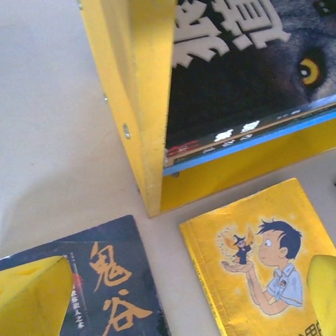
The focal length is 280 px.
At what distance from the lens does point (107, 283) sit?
0.872 feet

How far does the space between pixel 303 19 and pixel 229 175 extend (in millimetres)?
174

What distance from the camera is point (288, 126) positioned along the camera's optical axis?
18.7cm

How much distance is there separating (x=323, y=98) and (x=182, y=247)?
0.652ft

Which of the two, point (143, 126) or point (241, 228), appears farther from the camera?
point (241, 228)

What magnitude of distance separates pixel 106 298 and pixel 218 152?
0.586 ft

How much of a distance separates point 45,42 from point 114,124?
16.1cm

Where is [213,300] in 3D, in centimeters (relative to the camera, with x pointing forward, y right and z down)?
(26.4, 4.4, 12.9)

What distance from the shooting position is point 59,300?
0.293 feet

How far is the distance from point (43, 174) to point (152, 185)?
176mm

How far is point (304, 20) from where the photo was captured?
18.8 centimetres

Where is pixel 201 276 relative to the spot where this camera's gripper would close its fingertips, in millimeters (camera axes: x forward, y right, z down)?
(182, 26, 75)

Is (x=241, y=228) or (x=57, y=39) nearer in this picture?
(x=241, y=228)

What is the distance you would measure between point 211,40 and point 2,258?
0.283m

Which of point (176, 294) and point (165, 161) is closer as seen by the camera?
point (165, 161)

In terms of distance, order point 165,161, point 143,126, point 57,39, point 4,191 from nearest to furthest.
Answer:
point 143,126, point 165,161, point 4,191, point 57,39

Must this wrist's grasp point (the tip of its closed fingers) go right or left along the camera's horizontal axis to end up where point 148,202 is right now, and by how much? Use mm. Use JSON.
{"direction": "left", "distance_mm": 24}

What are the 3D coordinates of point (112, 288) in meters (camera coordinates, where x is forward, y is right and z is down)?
(0.264, -0.053, 0.115)

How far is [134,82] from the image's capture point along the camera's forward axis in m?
0.092

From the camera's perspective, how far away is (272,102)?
0.166 metres

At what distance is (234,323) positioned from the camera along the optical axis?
25.8 centimetres

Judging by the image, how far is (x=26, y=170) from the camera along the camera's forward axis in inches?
12.56

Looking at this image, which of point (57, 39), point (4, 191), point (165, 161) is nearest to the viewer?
point (165, 161)

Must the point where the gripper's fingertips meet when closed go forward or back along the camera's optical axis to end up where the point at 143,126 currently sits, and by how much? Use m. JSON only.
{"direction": "forward", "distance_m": 0.025}

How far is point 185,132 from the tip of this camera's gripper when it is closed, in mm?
84

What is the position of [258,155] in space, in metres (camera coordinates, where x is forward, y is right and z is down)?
(0.328, 0.110, -0.016)

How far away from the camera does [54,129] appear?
1.111ft
